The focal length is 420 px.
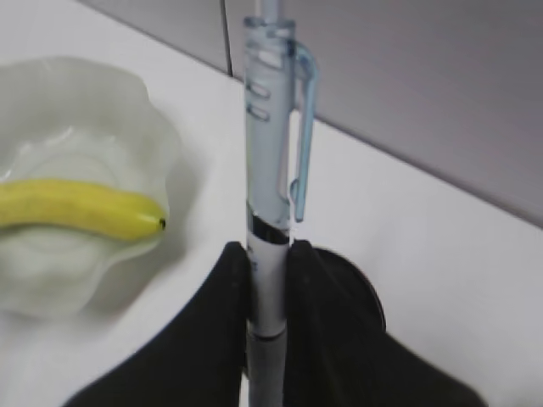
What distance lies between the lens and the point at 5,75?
1.169 feet

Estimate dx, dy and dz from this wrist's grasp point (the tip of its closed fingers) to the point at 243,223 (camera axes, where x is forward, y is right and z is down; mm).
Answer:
(218, -24, 3)

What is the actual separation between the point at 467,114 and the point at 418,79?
0.139 ft

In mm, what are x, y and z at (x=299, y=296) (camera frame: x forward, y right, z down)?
(91, 6, 24)

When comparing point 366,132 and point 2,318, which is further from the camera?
point 366,132

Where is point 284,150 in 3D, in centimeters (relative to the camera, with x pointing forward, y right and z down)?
(9.4, 0.3, -0.9)

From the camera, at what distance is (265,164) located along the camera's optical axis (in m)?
0.09

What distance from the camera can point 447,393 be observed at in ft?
0.18

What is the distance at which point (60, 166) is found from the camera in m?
0.37

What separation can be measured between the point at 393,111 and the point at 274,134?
26.4 cm

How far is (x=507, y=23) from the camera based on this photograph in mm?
234

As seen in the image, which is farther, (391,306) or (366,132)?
(366,132)

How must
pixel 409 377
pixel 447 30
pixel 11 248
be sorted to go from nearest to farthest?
pixel 409 377 → pixel 447 30 → pixel 11 248

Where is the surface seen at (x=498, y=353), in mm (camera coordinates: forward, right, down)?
(300, 160, 118)

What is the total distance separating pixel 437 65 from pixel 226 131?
0.607 feet

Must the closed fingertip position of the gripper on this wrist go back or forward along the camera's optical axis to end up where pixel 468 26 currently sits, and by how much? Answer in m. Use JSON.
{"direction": "forward", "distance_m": 0.127}

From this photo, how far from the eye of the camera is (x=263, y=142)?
0.300ft

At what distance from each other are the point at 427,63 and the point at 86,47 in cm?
33.2

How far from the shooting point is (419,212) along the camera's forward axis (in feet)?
1.12

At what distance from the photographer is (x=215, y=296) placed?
0.09m

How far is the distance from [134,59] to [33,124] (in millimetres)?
113

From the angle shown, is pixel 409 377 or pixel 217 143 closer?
pixel 409 377

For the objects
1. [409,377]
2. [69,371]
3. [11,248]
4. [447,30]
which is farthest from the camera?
[11,248]

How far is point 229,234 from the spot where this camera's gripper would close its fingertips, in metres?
0.22

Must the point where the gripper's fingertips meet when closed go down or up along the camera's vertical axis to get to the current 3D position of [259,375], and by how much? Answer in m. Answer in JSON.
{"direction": "down", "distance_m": 0.030}

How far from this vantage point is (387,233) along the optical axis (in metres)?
0.34
